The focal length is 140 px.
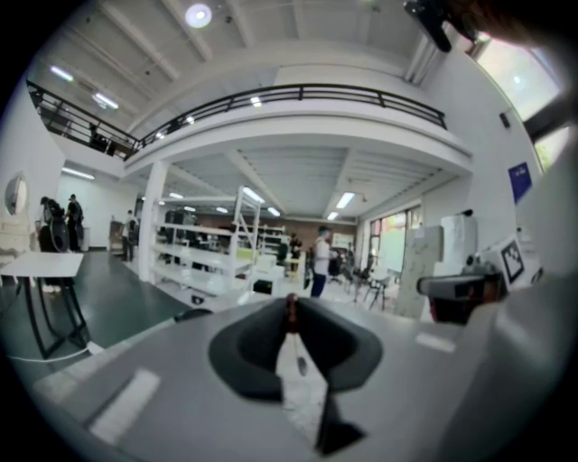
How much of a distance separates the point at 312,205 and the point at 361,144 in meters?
3.079

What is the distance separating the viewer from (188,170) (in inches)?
110.79

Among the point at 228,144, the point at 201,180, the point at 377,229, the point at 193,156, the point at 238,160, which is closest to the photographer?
the point at 228,144

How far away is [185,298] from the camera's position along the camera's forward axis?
204.3 cm

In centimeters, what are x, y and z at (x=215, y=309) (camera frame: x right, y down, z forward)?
(-37.9, 39.8, 59.2)

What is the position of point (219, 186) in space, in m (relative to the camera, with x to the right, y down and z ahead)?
(-2.225, -1.447, 3.969)

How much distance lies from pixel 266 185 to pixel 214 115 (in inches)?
84.79

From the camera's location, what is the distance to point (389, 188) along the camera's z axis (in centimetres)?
281.8

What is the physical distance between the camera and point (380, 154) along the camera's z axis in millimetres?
1766

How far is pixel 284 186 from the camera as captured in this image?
12.066 feet

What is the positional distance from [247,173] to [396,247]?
180.17 inches

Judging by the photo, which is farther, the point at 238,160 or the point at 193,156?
the point at 238,160

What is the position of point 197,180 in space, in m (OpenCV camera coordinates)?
(-2.612, -1.463, 3.305)

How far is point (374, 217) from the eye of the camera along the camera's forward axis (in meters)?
4.373

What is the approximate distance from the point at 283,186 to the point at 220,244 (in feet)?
16.587

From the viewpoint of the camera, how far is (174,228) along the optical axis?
2321mm

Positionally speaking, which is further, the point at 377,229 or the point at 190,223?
the point at 377,229

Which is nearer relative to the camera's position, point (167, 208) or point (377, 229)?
point (167, 208)

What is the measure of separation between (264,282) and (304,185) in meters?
2.574

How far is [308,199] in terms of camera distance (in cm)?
427.1

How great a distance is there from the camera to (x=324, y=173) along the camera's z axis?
8.931 feet

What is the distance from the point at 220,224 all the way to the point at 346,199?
4.507 metres

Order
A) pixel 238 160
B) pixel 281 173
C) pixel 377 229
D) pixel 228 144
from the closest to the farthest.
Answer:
pixel 228 144 < pixel 238 160 < pixel 281 173 < pixel 377 229
